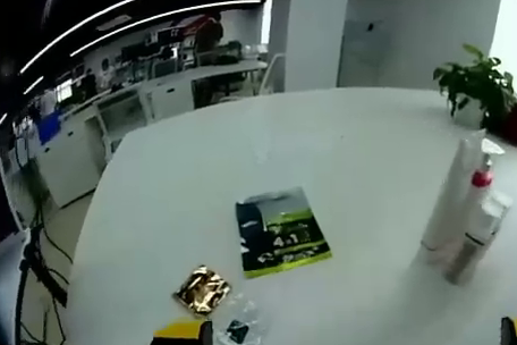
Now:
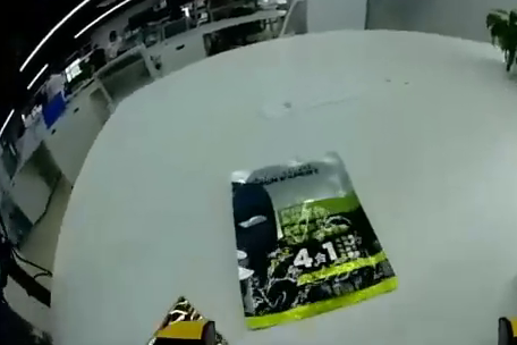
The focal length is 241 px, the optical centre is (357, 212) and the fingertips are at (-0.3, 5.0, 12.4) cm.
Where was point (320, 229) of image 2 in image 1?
[289, 227]
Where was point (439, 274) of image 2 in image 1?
[359, 251]
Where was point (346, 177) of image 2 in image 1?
[305, 201]
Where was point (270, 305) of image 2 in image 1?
[260, 265]
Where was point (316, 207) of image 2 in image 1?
[287, 216]
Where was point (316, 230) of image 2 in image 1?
[287, 228]
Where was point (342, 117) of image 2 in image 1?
[305, 164]
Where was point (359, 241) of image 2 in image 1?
[311, 234]
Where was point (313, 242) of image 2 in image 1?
[284, 233]
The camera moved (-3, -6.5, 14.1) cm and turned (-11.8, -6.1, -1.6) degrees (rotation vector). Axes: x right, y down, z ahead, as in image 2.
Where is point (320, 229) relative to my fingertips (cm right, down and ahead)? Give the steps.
Match in image 1: (289, 227)
Lens distortion: small
Without the rotation = (289, 227) rotated by (11.8, 6.1, 1.6) degrees = (316, 176)
Disparity in y = 176 - 229 = -53 px
Pixels from centre = 176 - 212 = -36 px
Depth = (focal length * move down - pixels from centre * move ahead) / disparity = (241 * (-6.5) - (-36) * 14.1) / (-53) = (-1566.5 - (-507.6)) / (-53) = -1058.9 / (-53) = 20.0 cm
Right of the camera = (x - centre x) * depth / focal length = (320 - 357) * 20.0 / 241 = -3.1 cm
Down from the camera = (y - centre y) * depth / focal length = (229 - 212) * 20.0 / 241 = 1.4 cm
Offset = (right, down, depth) - fingertips = (-3.1, 1.4, 20.0) - (-0.3, 5.0, 12.4) = (-2.8, -3.6, 7.6) cm
Between the fingers? no
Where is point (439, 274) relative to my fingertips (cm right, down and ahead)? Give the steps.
Match in image 1: (359, 251)
Lens distortion: small
Without the rotation = (359, 251) rotated by (11.8, 6.1, 1.6) degrees = (384, 201)
Disparity in y = 201 - 274 = -73 px
Pixels from centre = 201 - 212 = -11 px
Depth = (focal length * move down - pixels from centre * move ahead) / disparity = (241 * (-6.5) - (-11) * 14.1) / (-73) = (-1566.5 - (-155.1)) / (-73) = -1411.4 / (-73) = 19.3 cm
Right of the camera ~ 7.0 cm
Down from the camera ~ 5.2 cm
Offset = (right, down, depth) - fingertips = (7.0, 5.2, 19.3) - (-0.3, 5.0, 12.4) = (7.3, 0.2, 6.9) cm
Between the fingers? no
